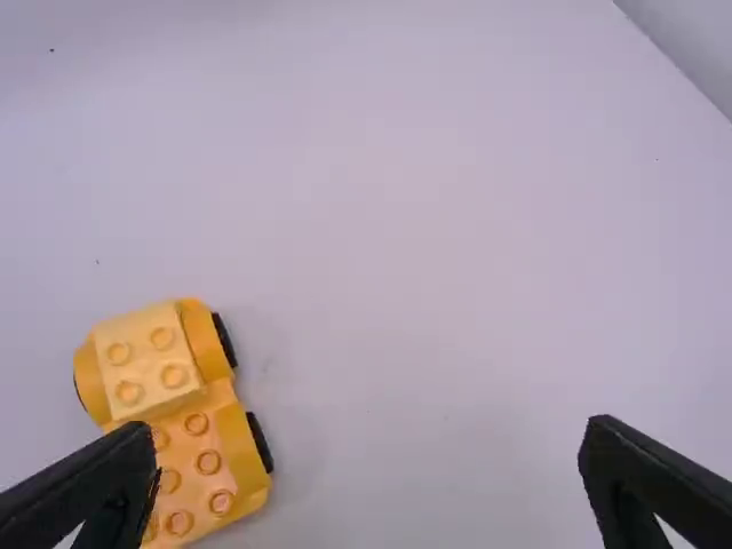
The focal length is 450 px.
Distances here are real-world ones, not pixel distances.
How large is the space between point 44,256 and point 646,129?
1.272ft

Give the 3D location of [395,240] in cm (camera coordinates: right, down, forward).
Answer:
(1.6, -2.2, 25.2)

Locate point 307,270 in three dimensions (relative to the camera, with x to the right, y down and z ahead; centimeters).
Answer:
(-3.2, -0.5, 23.7)

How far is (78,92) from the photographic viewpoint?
0.890ft

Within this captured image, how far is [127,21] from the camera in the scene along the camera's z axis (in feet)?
0.992

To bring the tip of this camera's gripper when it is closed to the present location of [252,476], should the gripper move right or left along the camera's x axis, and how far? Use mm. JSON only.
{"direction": "left", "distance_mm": 45}

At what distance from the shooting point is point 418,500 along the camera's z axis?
0.642 ft

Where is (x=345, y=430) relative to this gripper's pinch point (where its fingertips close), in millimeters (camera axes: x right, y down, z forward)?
(-10, 34, 110)

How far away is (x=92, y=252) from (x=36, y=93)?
12.1 cm

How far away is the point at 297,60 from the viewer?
30.5cm

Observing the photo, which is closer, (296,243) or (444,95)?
(296,243)

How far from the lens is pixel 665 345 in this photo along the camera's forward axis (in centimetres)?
24.4

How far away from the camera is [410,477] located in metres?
0.199

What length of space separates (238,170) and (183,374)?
13.4 cm

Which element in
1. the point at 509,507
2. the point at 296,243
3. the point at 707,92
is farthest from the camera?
the point at 707,92

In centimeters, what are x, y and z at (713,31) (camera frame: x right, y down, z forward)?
(27.1, -19.5, 35.0)

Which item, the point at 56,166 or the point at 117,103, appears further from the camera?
the point at 117,103

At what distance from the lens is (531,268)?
0.835ft

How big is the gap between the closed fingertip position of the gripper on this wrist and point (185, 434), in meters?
0.112

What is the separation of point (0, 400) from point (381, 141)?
9.30 inches

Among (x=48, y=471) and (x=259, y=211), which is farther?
(x=259, y=211)

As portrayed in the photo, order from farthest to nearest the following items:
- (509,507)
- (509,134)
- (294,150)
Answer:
(509,134) → (294,150) → (509,507)

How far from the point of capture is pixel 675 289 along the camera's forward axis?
0.261 meters

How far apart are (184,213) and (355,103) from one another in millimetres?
131

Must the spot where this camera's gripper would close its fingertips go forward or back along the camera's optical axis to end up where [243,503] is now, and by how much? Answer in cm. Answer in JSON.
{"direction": "forward", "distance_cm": 7.5}

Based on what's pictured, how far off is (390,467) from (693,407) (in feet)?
0.533

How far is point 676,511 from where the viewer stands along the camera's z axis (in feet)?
0.220
